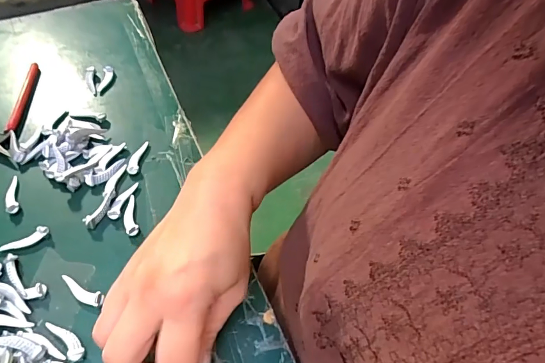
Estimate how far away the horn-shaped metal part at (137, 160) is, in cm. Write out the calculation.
Opposite edges: (145, 141), (131, 175)
True size ≈ 3.4 cm
Size in the image = sqrt((145 - 131)^2 + (175 - 141)^2) = 37 px
Focal length ≈ 380 px
Distance = focal length * true size / size in the image = 380 * 3.4 / 37 = 34.9 cm
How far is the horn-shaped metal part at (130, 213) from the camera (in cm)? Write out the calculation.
Opposite edges: (130, 196), (136, 236)
True size ≈ 3.4 cm
Size in the image = sqrt((136 - 130)^2 + (236 - 196)^2) = 40 px
Distance = focal length * true size / size in the image = 380 * 3.4 / 40 = 32.3 cm
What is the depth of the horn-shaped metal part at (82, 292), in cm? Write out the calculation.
Opposite edges: (61, 278), (104, 298)
True size ≈ 3.5 cm
Size in the image = sqrt((104 - 61)^2 + (298 - 278)^2) = 47 px
Distance = focal length * true size / size in the image = 380 * 3.5 / 47 = 28.3 cm
